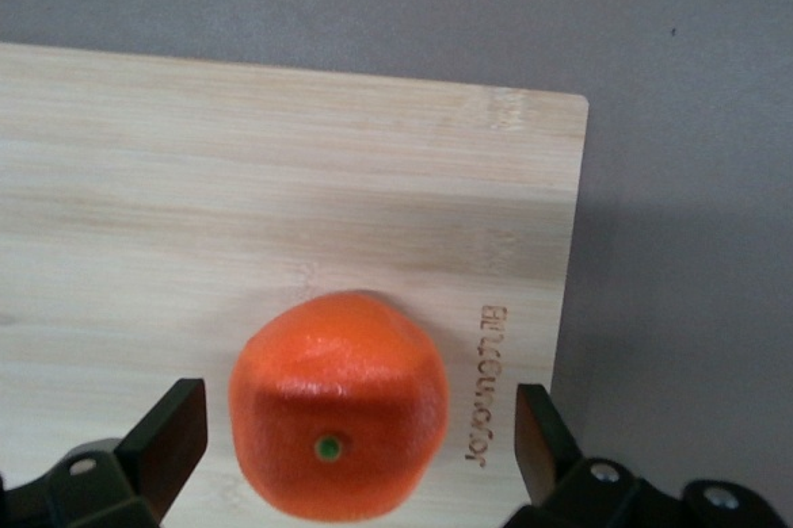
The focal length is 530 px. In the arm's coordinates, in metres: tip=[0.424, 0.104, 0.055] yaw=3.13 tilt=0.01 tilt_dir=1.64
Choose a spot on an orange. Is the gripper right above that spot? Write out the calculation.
Orange: pixel (338, 391)
Spot straight below the gripper: (361, 412)
Gap right in the picture: about -0.007 m
Gap up in the picture: about 0.009 m
Picture right, in the arm's axes = (cos(yaw), sin(yaw)) = (cos(3.13), sin(3.13)) = (-1.000, 0.012)
Picture up, in the arm's axes = (-sin(yaw), cos(yaw)) = (-0.012, -1.000)
Move = gap right * picture right + gap up * picture up = -0.007 * (-1.000, 0.012) + 0.009 * (-0.012, -1.000) = (0.007, -0.009) m
New position = tip + move = (0.424, 0.104) + (0.007, -0.009) = (0.431, 0.095) m
Length of the move = sqrt(0.007^2 + (-0.009)^2) = 0.011 m
Lined up (within 0.02 m)? 0.011 < 0.02, so yes
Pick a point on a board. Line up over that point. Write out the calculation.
Board: pixel (153, 205)
Spot straight below the gripper: (361, 412)
Gap right in the picture: about -0.083 m
Gap up in the picture: about 0.063 m
Picture right, in the arm's axes = (cos(yaw), sin(yaw)) = (cos(3.13), sin(3.13)) = (-1.000, 0.012)
Picture up, in the arm's axes = (-sin(yaw), cos(yaw)) = (-0.012, -1.000)
Move = gap right * picture right + gap up * picture up = -0.083 * (-1.000, 0.012) + 0.063 * (-0.012, -1.000) = (0.082, -0.064) m
New position = tip + move = (0.424, 0.104) + (0.082, -0.064) = (0.506, 0.040) m
Length of the move = sqrt(0.082^2 + (-0.064)^2) = 0.104 m
Already lined up (within 0.02 m)? 0.104 >= 0.02, so no
